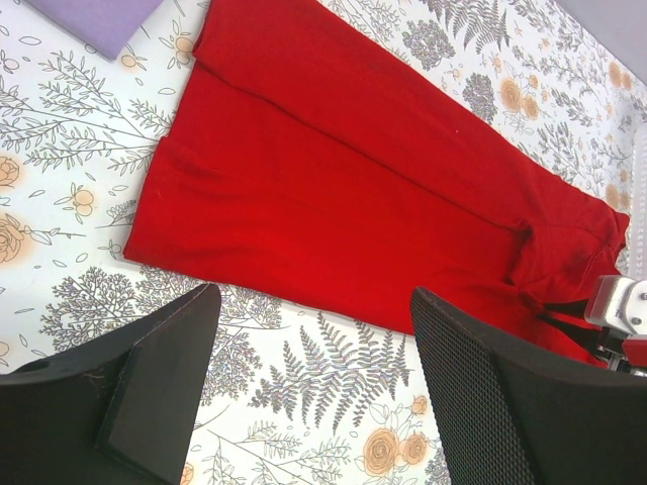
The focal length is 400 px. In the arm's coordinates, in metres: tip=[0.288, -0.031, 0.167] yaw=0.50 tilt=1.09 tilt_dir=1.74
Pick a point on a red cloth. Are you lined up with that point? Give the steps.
Red cloth: pixel (317, 179)
Spot straight below the gripper: (201, 292)
Error right in the picture ≈ 0.090 m
Error up in the picture ≈ 0.093 m
Picture right, in the arm's axes = (cos(yaw), sin(yaw)) = (cos(0.50), sin(0.50)) = (0.878, 0.479)
Picture up, in the arm's axes = (-sin(yaw), cos(yaw)) = (-0.479, 0.878)
Move = error right × picture right + error up × picture up = 0.090 × (0.878, 0.479) + 0.093 × (-0.479, 0.878) = (0.034, 0.125) m
Goal = tip + move = (0.288, -0.031) + (0.034, 0.125) = (0.322, 0.094) m
Length of the move = √(0.034² + 0.125²) = 0.130 m
Lined up (within 0.02 m)? 0.130 ≥ 0.02, so no
